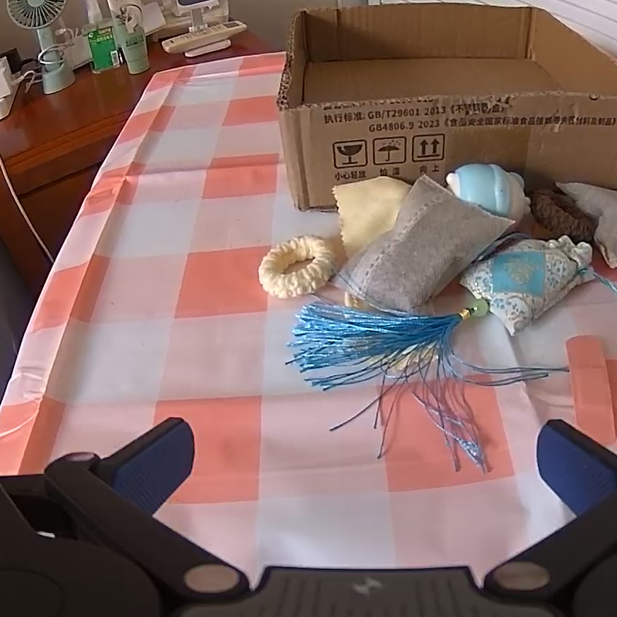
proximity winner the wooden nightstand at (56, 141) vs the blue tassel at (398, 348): blue tassel
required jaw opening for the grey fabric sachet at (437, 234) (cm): 4.5
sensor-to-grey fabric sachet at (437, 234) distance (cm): 27.5
